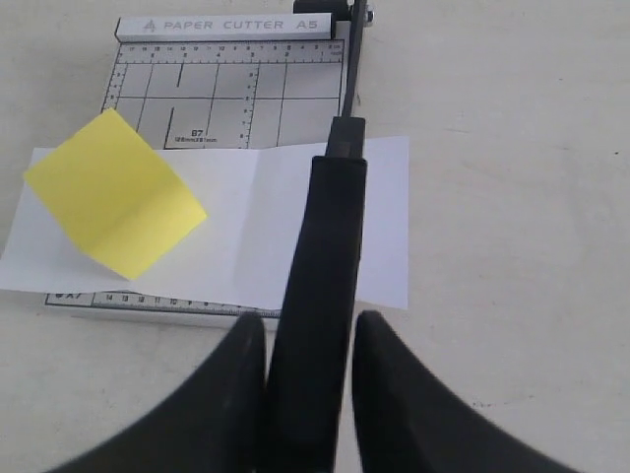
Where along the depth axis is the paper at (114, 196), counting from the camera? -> I'd say 25.1 centimetres.
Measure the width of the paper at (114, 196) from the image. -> Somewhere near 8.2 centimetres.
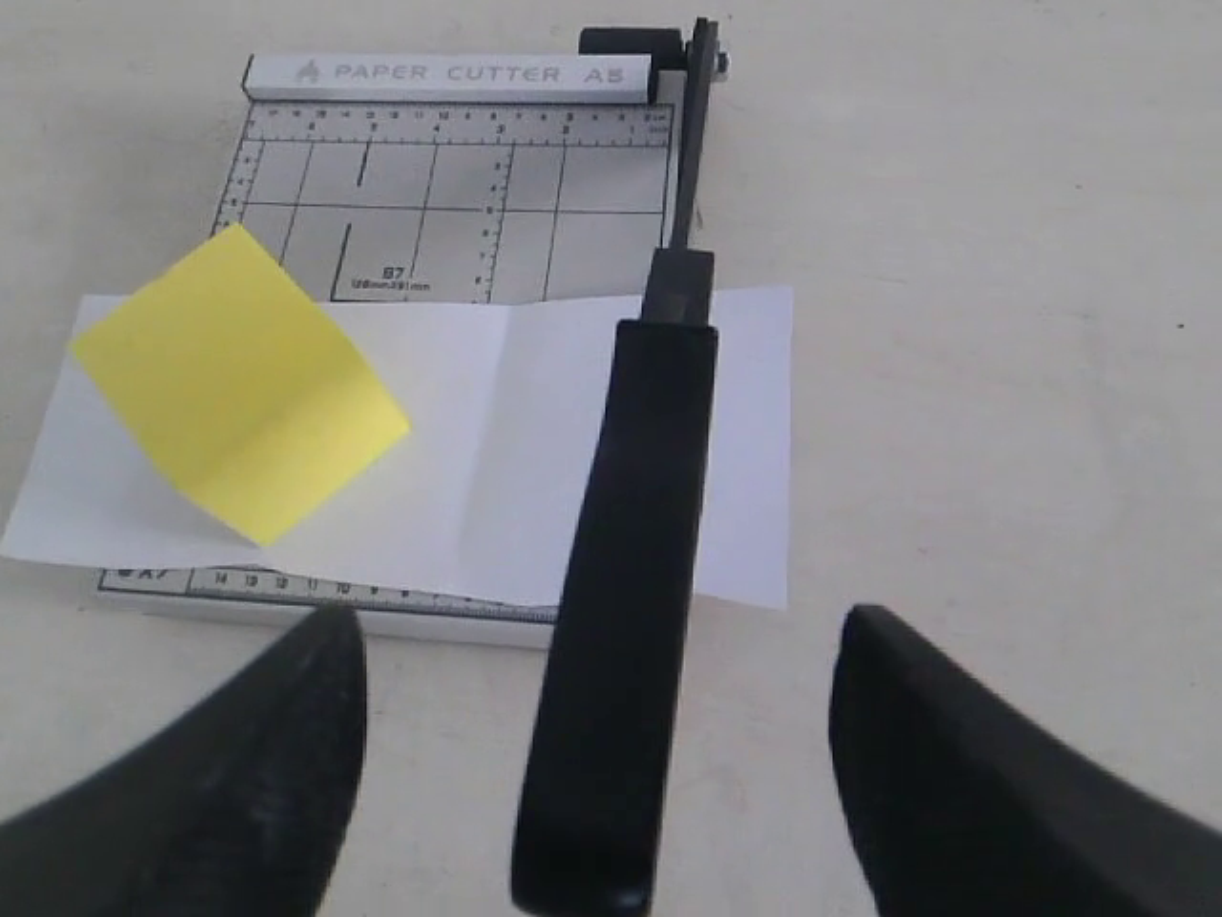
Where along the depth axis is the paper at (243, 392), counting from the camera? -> I'd say 25.8 centimetres.
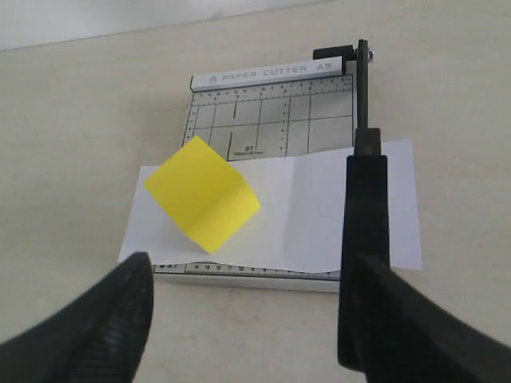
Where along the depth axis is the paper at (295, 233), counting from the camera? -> I'd say 32.1 centimetres.
